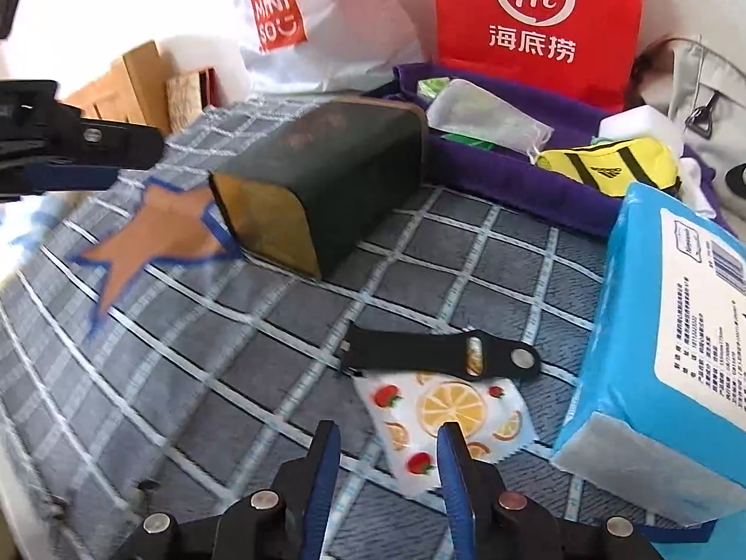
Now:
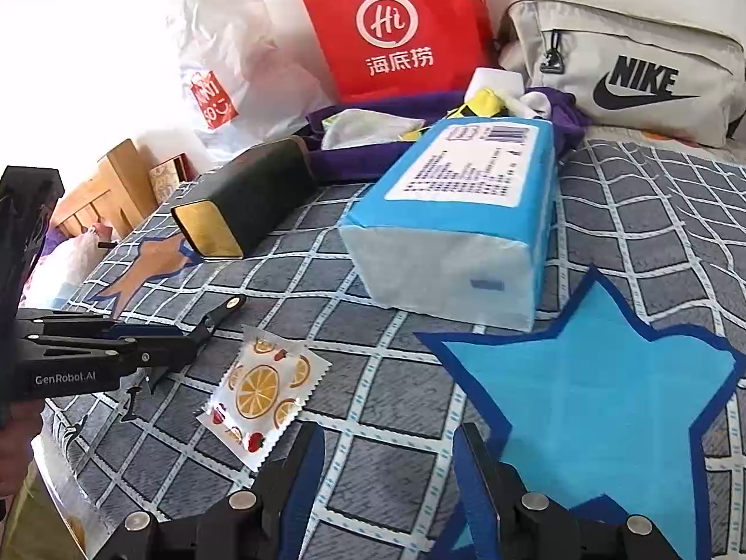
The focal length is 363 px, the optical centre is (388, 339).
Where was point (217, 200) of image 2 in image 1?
[304, 194]
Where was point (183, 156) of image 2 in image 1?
[211, 71]
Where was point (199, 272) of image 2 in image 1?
[240, 280]
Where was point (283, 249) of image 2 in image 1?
[390, 294]
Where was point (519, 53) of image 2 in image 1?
[667, 92]
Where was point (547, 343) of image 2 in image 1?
[699, 546]
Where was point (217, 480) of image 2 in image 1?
out of view
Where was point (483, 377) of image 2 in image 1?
out of view
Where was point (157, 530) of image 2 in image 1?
on the gripper
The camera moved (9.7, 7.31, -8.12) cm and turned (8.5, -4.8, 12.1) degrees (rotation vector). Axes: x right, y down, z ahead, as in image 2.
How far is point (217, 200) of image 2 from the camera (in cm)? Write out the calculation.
Match in image 1: (304, 194)
Lens distortion: too large to triangulate
Depth by eye: about 24.3 cm
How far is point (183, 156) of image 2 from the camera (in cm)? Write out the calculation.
Match in image 1: (211, 71)
Lens distortion: too large to triangulate
Depth by eye: about 76.4 cm
